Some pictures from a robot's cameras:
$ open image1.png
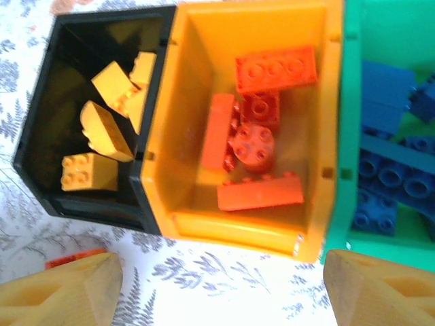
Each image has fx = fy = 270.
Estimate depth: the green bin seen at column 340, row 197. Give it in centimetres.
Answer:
About 14.6 cm
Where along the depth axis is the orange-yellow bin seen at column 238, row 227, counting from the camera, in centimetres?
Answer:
About 18.9 cm
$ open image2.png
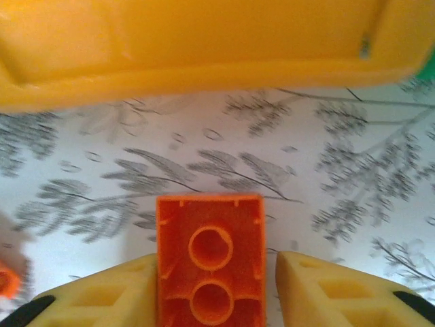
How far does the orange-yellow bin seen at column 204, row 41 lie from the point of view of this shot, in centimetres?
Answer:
About 6.3 cm
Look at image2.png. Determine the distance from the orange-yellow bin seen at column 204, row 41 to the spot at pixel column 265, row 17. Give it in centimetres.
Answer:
About 1.5 cm
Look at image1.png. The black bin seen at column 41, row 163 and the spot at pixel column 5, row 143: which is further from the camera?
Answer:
The spot at pixel column 5, row 143
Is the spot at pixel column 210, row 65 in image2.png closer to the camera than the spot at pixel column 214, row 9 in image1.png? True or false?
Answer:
True
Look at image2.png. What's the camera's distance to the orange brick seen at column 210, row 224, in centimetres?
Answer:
About 8.4 cm
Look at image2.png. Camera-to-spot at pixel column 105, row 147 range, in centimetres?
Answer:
About 10.4 cm
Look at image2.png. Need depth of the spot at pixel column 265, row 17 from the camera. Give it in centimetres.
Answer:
About 6.0 cm
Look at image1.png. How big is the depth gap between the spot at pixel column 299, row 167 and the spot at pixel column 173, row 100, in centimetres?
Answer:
About 3.7 cm
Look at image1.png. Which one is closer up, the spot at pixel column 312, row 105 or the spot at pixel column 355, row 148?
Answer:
The spot at pixel column 355, row 148
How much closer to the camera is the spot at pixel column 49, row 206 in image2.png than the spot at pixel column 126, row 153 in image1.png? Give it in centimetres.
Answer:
15.7 cm
